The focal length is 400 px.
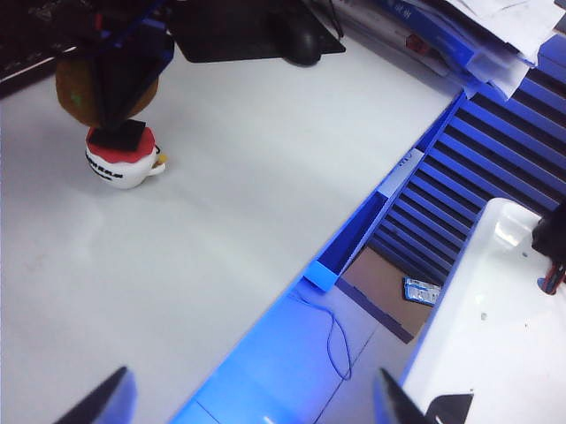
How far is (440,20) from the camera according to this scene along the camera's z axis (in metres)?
0.594

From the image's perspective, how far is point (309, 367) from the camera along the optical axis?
1.020 meters

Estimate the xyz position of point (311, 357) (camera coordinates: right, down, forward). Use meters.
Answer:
(0.055, 0.373, 1.039)

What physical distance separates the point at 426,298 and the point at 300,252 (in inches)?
37.81

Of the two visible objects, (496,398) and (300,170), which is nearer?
(496,398)

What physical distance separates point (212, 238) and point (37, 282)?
129 millimetres

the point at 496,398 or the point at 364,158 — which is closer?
the point at 496,398

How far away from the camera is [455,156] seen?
100.8 centimetres

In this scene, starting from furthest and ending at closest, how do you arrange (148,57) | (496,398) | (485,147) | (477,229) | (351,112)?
(485,147) → (351,112) → (477,229) → (496,398) → (148,57)

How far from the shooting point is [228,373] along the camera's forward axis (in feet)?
3.173

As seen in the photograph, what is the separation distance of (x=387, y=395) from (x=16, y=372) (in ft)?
0.837

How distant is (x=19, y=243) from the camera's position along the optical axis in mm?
300

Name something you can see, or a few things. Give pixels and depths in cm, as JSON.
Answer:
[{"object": "kiwi", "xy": [75, 88], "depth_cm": 25.8}, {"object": "doll", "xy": [125, 158], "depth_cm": 31.7}]

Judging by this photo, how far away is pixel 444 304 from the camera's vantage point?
1.170ft

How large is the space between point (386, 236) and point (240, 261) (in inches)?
39.61

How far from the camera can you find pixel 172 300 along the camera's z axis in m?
0.299

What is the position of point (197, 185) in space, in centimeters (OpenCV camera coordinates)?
(-8.7, -2.6, 37.7)

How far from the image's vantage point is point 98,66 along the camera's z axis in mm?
246
